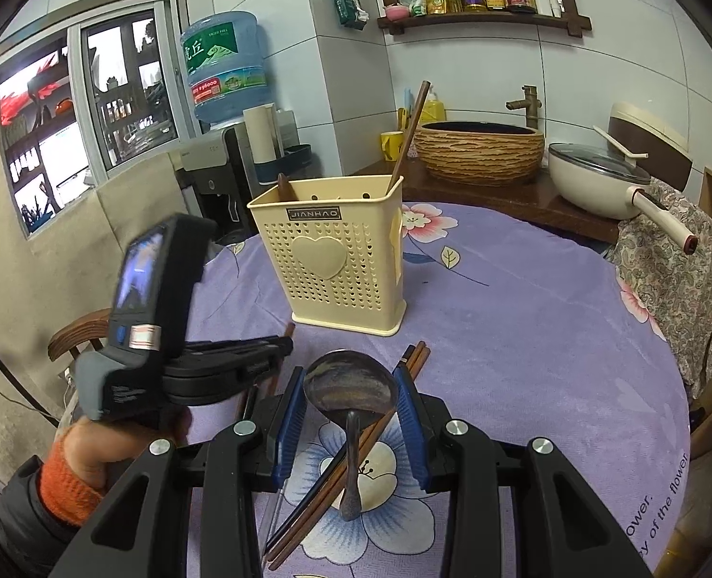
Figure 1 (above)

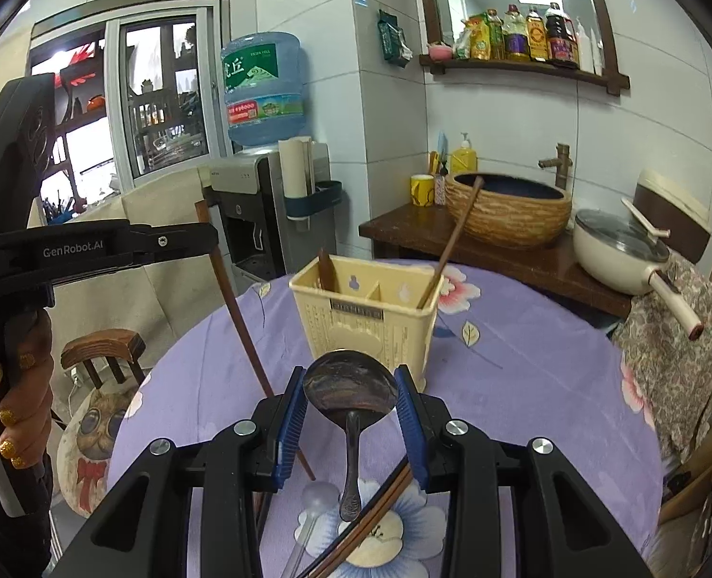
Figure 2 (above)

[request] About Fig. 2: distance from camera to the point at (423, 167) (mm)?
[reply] 1076 mm
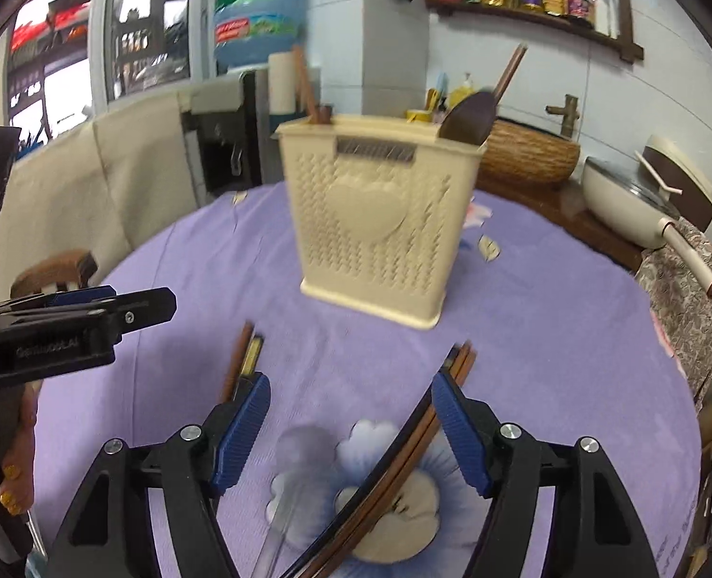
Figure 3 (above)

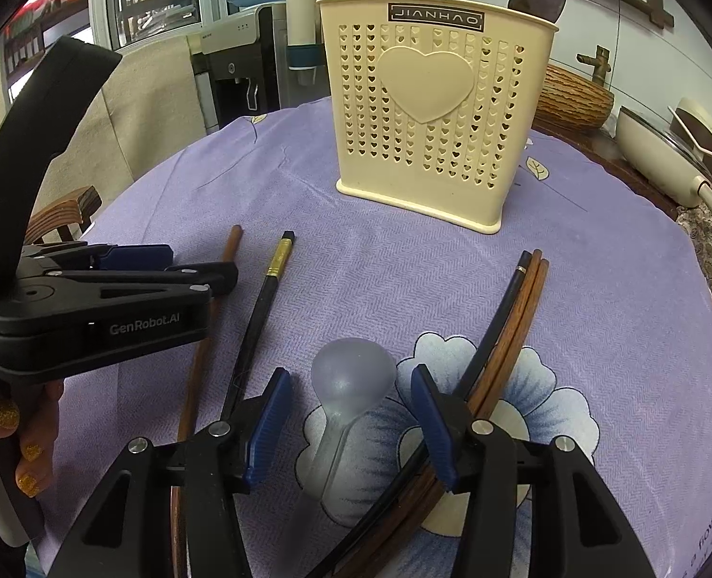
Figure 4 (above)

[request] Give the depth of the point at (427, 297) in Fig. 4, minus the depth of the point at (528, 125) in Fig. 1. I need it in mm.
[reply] -558 mm
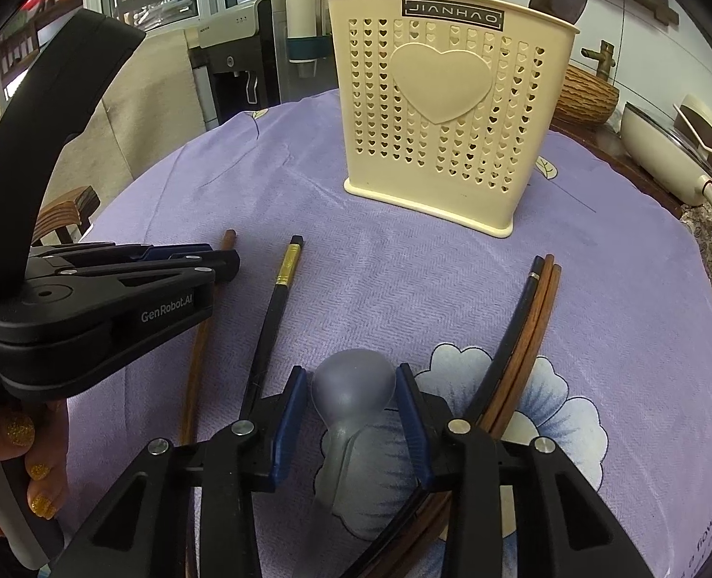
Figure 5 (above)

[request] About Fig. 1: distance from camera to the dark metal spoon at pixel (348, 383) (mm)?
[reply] 110 mm
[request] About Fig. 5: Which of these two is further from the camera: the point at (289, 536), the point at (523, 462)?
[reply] the point at (289, 536)
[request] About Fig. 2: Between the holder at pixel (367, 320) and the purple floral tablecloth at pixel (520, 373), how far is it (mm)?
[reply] 242 mm
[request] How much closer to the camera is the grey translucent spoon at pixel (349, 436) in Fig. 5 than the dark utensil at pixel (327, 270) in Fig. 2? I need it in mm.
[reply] 222 mm
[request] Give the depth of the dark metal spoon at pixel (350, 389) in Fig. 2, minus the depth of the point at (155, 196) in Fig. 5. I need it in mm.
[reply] -126 mm
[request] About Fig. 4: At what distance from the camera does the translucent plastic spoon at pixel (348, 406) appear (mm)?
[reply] 115 mm
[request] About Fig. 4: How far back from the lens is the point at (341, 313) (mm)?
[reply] 149 mm
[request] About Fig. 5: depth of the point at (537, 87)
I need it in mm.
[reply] 102 mm
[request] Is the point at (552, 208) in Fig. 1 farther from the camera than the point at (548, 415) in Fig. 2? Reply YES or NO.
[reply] YES
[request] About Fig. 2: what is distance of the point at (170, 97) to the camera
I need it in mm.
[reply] 773 mm
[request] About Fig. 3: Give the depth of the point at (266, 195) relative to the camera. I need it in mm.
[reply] 446 mm
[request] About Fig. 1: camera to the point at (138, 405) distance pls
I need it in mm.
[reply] 96 mm
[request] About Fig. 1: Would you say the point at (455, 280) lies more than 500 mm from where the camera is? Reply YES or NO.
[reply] NO
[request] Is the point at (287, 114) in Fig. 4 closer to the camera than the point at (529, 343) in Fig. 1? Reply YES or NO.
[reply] NO
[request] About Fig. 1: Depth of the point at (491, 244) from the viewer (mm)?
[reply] 424 mm
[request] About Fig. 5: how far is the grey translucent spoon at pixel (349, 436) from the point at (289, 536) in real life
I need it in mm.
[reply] 51 mm
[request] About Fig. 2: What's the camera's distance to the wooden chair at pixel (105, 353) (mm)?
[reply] 441 mm
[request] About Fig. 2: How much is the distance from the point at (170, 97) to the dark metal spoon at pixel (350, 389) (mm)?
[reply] 1243 mm
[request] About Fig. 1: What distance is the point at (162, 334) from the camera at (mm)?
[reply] 116 mm
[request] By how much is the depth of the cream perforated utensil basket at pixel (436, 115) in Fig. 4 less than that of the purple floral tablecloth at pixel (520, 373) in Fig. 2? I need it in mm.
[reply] 193 mm
